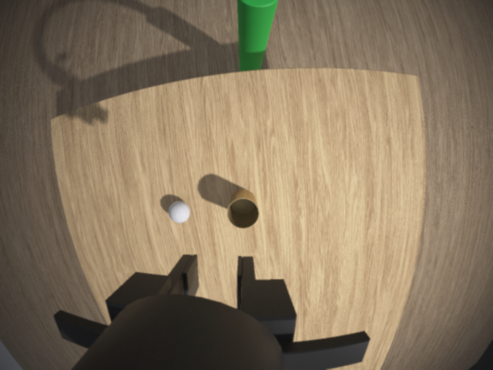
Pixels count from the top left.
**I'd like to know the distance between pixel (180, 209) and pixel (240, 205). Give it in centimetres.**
11.7

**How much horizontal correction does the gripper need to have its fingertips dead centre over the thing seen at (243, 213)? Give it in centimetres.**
4.1

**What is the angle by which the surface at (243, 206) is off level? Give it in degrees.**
0

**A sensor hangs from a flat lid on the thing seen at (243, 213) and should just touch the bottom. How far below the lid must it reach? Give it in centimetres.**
7.4

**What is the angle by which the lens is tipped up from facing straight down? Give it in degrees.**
10

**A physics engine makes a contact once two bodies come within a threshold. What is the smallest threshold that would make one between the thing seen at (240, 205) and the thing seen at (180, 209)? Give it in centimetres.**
7.8

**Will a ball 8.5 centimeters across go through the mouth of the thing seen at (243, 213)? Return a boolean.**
False

